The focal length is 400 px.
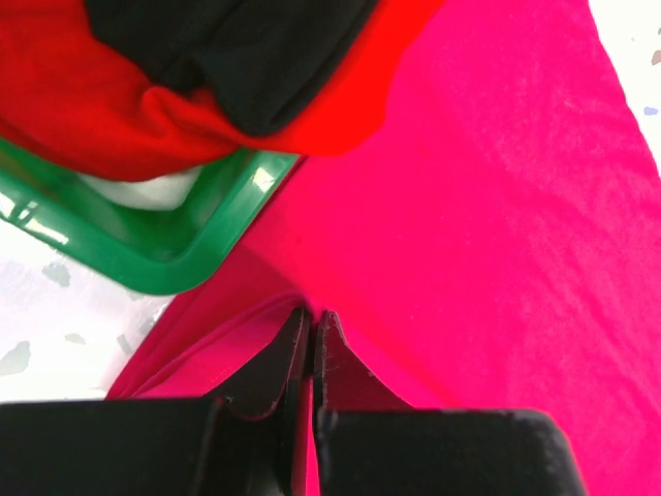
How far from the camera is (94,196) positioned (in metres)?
0.132

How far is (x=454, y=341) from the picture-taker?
0.259m

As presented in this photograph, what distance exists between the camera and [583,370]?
1.057 ft

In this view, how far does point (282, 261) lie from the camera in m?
0.202

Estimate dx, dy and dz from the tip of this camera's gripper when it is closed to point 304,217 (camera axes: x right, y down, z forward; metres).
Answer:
(-0.008, -0.041, 0.051)

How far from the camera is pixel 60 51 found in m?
0.121

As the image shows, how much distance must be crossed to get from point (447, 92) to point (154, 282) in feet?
0.567

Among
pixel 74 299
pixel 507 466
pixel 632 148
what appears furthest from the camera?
pixel 632 148

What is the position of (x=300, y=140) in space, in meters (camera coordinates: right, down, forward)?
(-0.011, -0.033, 0.121)

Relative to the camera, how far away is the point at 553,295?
28.5cm

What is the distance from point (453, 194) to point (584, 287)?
0.483 feet

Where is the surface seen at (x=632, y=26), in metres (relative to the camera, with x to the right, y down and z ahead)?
(0.186, -0.141, 0.251)

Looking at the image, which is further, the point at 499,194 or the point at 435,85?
the point at 499,194

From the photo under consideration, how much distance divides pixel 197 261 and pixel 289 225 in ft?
0.256

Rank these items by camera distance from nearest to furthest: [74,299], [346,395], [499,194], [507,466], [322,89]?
[507,466] < [346,395] < [322,89] < [74,299] < [499,194]

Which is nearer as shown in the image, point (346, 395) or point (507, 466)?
point (507, 466)

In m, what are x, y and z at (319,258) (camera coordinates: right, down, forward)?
(-0.009, 0.004, 0.208)

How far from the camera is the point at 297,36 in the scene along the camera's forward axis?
0.111 m

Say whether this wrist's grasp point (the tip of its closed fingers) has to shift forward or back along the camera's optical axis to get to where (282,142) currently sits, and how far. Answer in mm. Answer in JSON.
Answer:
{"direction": "back", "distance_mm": 29}

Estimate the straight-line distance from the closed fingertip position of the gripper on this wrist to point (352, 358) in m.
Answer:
0.052

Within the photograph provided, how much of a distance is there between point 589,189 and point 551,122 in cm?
6.2

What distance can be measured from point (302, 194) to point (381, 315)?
8.6 centimetres

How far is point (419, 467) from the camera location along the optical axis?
0.099 ft

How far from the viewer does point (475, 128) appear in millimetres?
224

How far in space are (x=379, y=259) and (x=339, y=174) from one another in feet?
0.173

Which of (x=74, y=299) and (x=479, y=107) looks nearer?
(x=74, y=299)

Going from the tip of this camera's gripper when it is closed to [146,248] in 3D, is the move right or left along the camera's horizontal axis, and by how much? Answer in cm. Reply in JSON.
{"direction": "left", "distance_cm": 5.1}
